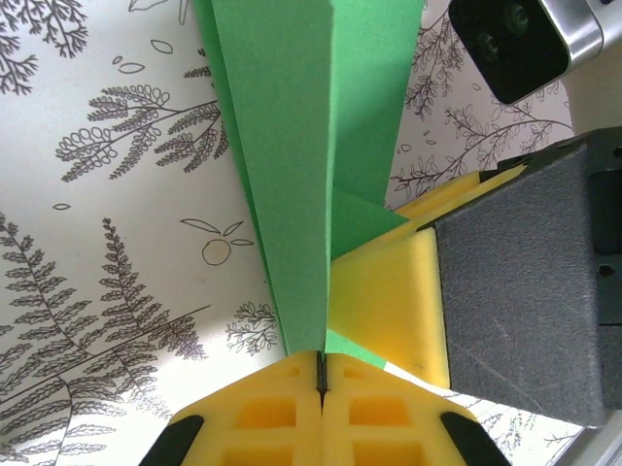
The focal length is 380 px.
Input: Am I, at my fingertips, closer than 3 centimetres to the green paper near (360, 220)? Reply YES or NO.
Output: NO
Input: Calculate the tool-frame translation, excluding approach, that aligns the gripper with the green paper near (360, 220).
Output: right: 1.2 centimetres; up: 2.6 centimetres
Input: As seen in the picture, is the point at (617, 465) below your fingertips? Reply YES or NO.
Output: YES
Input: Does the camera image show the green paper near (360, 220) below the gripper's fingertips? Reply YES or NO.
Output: NO
